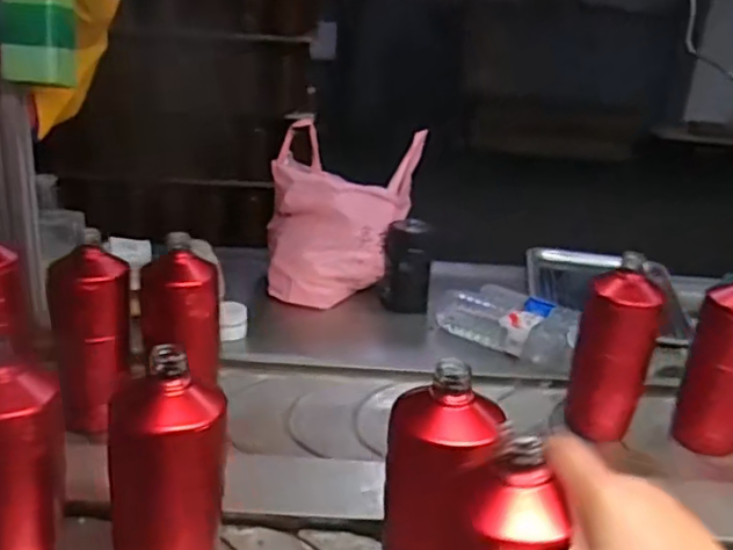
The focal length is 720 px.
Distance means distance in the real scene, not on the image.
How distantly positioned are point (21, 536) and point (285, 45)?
157.2cm

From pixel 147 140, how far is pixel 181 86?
0.187 metres

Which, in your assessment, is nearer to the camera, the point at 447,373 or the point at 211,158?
the point at 447,373

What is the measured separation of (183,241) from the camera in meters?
0.749

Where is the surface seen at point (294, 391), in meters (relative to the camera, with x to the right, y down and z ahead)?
(-0.090, 0.144, 0.893)

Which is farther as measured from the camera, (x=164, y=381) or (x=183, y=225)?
(x=183, y=225)

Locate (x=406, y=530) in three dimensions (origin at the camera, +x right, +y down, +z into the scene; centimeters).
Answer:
(2.9, 18.4, 52.2)

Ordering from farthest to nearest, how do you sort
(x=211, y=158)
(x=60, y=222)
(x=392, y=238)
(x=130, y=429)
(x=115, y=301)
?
1. (x=211, y=158)
2. (x=392, y=238)
3. (x=60, y=222)
4. (x=115, y=301)
5. (x=130, y=429)

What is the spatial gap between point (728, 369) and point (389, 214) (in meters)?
0.559

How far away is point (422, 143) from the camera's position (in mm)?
1202

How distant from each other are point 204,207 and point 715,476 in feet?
4.887

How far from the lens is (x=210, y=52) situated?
184.4cm

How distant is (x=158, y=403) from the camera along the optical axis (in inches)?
19.56

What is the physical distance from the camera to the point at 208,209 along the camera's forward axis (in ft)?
6.510

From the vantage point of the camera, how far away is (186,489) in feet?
1.671

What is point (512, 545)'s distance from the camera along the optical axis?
0.363m

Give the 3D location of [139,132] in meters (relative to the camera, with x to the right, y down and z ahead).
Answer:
(-0.624, -0.391, 1.968)

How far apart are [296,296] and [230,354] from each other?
6.88 inches

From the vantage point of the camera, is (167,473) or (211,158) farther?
(211,158)

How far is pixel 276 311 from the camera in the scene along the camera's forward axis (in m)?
1.179

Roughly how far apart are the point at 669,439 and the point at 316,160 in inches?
27.01

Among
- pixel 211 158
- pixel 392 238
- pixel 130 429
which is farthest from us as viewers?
pixel 211 158

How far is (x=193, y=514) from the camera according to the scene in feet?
1.707
